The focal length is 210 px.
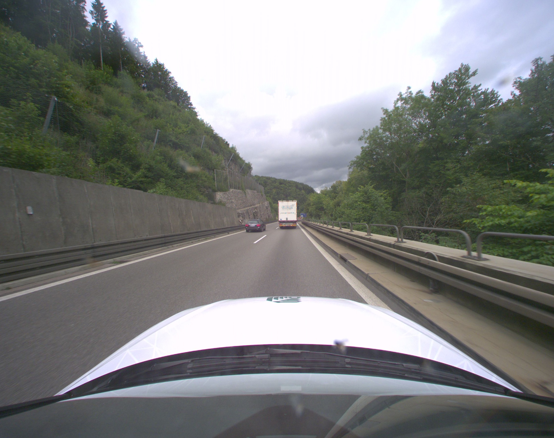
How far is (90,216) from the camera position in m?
7.78

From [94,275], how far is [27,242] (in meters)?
2.09

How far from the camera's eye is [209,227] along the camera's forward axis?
1863 cm

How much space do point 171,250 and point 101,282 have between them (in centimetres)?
500

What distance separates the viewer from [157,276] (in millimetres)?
5554

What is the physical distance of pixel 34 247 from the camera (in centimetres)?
593

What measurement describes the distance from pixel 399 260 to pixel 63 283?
8.03 meters

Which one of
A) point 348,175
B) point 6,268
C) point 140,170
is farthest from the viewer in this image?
point 348,175

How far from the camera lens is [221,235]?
64.6 ft

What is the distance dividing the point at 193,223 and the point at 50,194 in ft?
30.9

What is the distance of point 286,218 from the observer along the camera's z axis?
27589mm

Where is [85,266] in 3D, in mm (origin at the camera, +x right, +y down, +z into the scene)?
(-6321, 1538, 6693)

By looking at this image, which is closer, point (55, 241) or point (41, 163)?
point (55, 241)

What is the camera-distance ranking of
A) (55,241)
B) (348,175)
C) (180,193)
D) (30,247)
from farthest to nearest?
(348,175) > (180,193) > (55,241) > (30,247)

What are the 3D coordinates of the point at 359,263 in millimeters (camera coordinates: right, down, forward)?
(2341, 1338, 6190)

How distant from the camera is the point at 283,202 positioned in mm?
27582

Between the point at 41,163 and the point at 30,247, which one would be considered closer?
the point at 30,247

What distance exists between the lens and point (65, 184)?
23.2ft

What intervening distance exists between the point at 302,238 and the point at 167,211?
9013mm

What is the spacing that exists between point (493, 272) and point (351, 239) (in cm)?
570

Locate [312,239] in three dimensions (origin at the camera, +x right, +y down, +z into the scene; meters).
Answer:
(2.20, 1.48, 14.40)

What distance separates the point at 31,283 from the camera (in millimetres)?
5237

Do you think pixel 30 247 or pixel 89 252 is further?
pixel 89 252
